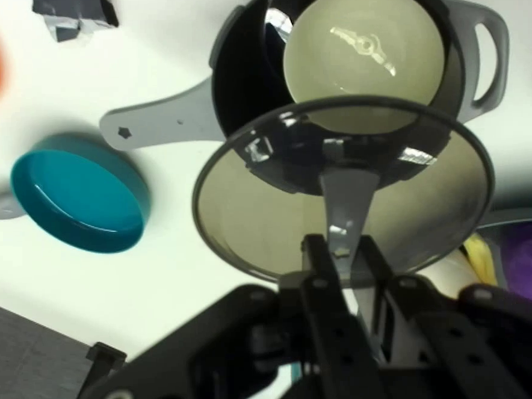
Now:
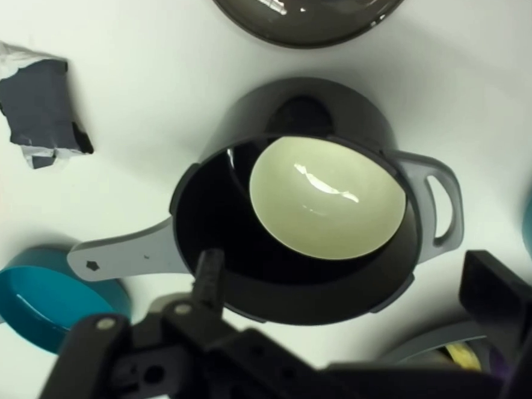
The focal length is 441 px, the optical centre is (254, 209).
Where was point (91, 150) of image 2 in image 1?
[116, 23]
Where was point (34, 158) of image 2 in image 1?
[58, 29]
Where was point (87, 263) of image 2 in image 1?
[119, 129]
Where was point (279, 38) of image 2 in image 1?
out of view
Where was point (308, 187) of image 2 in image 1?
[343, 60]
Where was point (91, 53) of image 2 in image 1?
out of view
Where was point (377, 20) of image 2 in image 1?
out of view
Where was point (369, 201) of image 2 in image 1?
[406, 71]
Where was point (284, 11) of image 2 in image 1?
out of view
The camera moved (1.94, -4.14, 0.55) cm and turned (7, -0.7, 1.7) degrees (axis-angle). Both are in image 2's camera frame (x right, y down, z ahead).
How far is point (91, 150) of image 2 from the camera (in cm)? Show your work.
In image 1: (116, 23)
Lens distortion: small
With the camera's turn undone = (116, 23) rotated by (-7, 0.7, -1.7) degrees = (123, 88)
Shift in y = 88 - 150 = -62 px
Pixels from centre = 88 - 209 = -121 px
Depth = (focal length × move down - pixels from centre × move ahead) / shift = (441 × (-4.14) - (-121) × 0.55) / (-62) = (-1825.74 - (-66.55)) / (-62) = -1759.19 / (-62) = 28.4 cm
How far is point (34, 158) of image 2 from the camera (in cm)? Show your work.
In image 1: (58, 29)
Lens distortion: small
With the camera's turn undone = (58, 29) rotated by (-7, 0.7, -1.7) degrees = (68, 95)
Shift in y = 95 - 158 = -63 px
Pixels from centre = 95 - 209 = -114 px
Depth = (focal length × move down - pixels from centre × move ahead) / shift = (441 × (-4.14) - (-114) × 0.55) / (-63) = (-1825.74 - (-62.7)) / (-63) = -1763.04 / (-63) = 28.0 cm
